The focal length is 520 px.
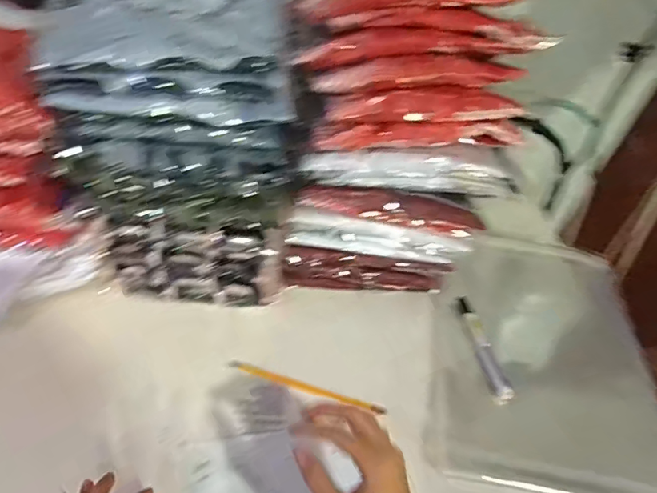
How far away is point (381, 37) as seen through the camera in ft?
1.720

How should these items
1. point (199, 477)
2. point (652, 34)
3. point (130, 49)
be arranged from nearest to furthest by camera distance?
point (130, 49)
point (199, 477)
point (652, 34)

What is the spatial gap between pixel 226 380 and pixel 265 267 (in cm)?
14.1

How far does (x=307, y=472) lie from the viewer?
1.377 feet

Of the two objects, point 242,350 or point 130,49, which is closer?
point 130,49

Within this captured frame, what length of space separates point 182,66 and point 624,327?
0.706 m

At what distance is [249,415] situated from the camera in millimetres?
575

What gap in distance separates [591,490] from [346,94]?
1.576 ft

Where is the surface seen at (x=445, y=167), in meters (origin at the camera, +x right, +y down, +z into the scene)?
(0.129, -0.088, 0.589)

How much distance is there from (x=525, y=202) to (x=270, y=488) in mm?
568

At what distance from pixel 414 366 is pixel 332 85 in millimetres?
336

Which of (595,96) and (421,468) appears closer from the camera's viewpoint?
(421,468)

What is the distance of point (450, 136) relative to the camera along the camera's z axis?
1.829 ft

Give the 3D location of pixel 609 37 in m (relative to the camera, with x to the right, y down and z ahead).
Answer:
(0.421, -0.315, 0.816)

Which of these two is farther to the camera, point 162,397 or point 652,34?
point 652,34

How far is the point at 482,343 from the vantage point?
0.663 m

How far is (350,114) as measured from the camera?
540 millimetres

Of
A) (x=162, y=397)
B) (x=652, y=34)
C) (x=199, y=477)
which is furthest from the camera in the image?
(x=652, y=34)

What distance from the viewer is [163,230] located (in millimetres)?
600

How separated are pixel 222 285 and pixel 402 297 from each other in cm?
22.7

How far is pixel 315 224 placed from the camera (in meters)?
0.636

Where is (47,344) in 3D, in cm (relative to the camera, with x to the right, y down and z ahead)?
(-33.0, 11.5, 58.7)

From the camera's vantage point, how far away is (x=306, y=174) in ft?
1.880
